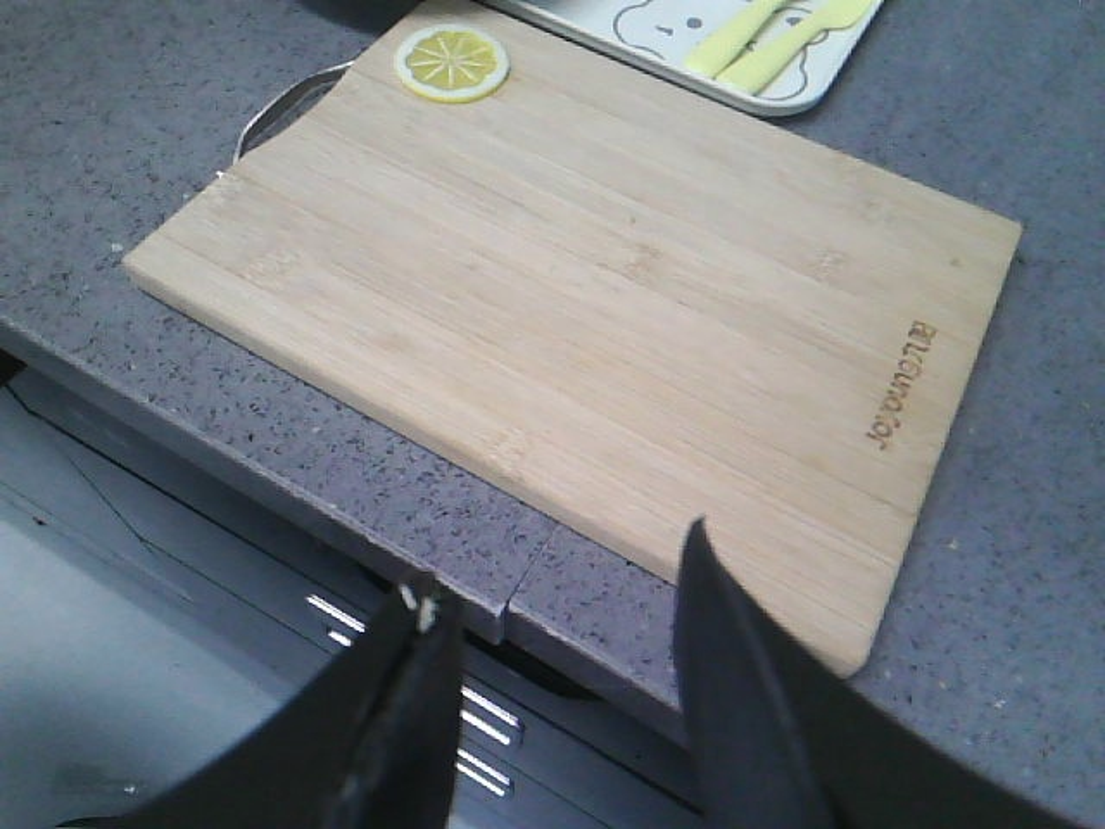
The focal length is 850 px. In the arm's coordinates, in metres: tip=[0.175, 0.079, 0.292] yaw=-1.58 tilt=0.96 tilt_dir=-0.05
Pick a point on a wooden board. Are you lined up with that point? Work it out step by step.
Wooden board: at (605, 294)
Going straight down, the gripper lands at: (539, 823)
Error right in the picture: about 0.029 m
Error up in the picture: about 0.203 m
Picture right, in the arm's axes = (cos(yaw), sin(yaw)) = (cos(-1.58), sin(-1.58)) = (-0.009, -1.000)
Picture up, in the arm's axes = (-sin(yaw), cos(yaw)) = (1.000, -0.009)
Move = error right * picture right + error up * picture up = 0.029 * (-0.009, -1.000) + 0.203 * (1.000, -0.009) = (0.203, -0.031) m
Target = tip + move = (0.175, 0.079) + (0.203, -0.031) = (0.378, 0.048) m
Distance to move = sqrt(0.203^2 + (-0.031)^2) = 0.205 m
Lined up (within 0.02 m)? 0.205 >= 0.02, so no
